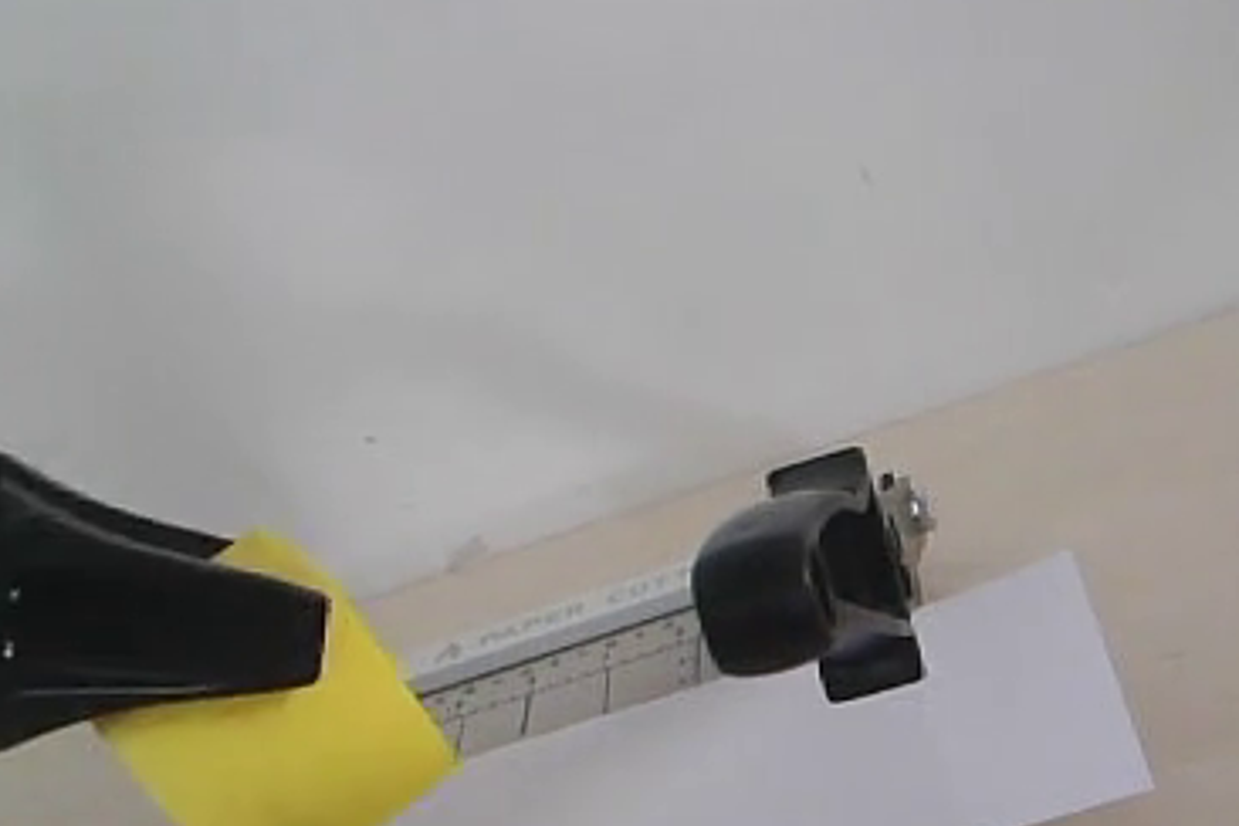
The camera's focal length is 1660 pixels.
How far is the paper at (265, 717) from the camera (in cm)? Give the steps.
Actual size ≈ 5.7 cm
Opposite edges: (159, 801), (372, 634)
Apparent size = √((372 − 159)² + (801 − 634)²) = 271 px
Distance from the camera = focal length × actual size / apparent size = 1660 × 5.7 / 271 = 34.9 cm
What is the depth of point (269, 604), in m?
0.352
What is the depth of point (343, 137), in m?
0.603
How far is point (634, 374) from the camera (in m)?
0.662
